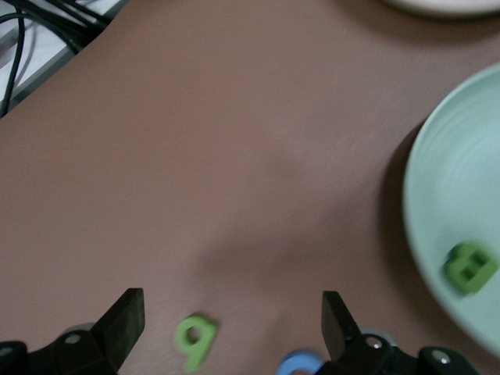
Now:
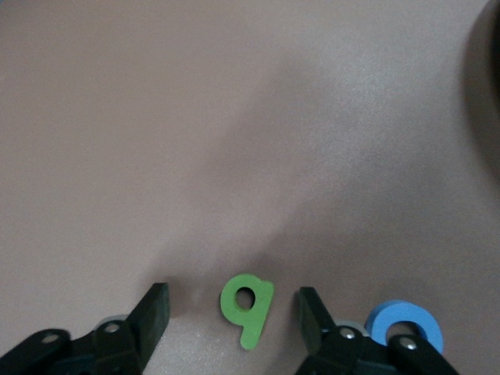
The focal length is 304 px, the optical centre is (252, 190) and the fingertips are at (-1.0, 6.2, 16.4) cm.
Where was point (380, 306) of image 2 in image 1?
[287, 356]
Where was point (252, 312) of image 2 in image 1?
[196, 347]
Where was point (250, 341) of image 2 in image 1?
[192, 367]
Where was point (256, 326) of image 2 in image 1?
[197, 357]
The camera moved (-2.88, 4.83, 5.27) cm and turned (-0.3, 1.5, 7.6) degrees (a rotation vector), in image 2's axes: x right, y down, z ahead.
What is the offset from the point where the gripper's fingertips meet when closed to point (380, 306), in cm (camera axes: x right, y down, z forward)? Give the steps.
In image 1: (287, 356)
Lens distortion: small
With the camera's turn undone = (287, 356) rotated by (0.3, -1.5, -7.6) degrees = (300, 348)
Disparity in x = 300 − 380 = -80 px
Pixels from centre = 300 − 252 = 48 px
Depth = (focal length × move right − pixels from centre × move ahead) / disparity = (304 × (-2.88) − 48 × 5.27) / (-80) = (-875.52 − 252.96) / (-80) = -1128.48 / (-80) = 14.1 cm
Right of the camera = (x − centre x) × depth / focal length = (380 − 252) × 14.1 / 304 = 5.9 cm
Down from the camera = (y − centre y) × depth / focal length = (306 − 190) × 14.1 / 304 = 5.4 cm
From the fingertips = (right, down, depth) − fingertips = (5.9, 5.4, 14.1) − (-1.0, 6.2, 16.4) = (6.9, -0.8, -2.3) cm
Is that point where the fingertips would close? no
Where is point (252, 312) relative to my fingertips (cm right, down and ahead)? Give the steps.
In image 1: (196, 347)
Lens distortion: small
With the camera's turn undone = (196, 347) rotated by (0.3, -1.5, -7.6) degrees = (209, 352)
Disparity in x = 209 − 252 = -43 px
Pixels from centre = 209 − 252 = -43 px
Depth = (focal length × move right − pixels from centre × move ahead) / disparity = (304 × (-2.88) − (-43) × 5.27) / (-43) = (-875.52 − (-226.61)) / (-43) = -648.91 / (-43) = 15.1 cm
Right of the camera = (x − centre x) × depth / focal length = (252 − 252) × 15.1 / 304 = 0.0 cm
Down from the camera = (y − centre y) × depth / focal length = (312 − 190) × 15.1 / 304 = 6.1 cm
From the fingertips = (right, down, depth) − fingertips = (0.0, 6.1, 15.1) − (-1.0, 6.2, 16.4) = (1.0, -0.1, -1.3) cm
Is that point where the fingertips would close? yes
